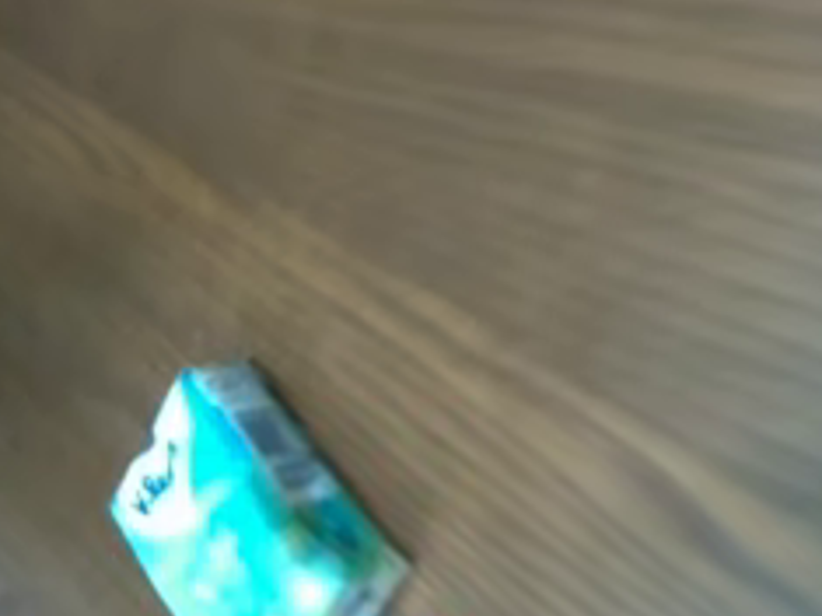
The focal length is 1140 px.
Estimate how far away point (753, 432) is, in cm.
22.4
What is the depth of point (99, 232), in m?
0.351
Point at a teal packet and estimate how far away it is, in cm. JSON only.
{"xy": [271, 561], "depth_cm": 26.2}
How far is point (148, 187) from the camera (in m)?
0.336
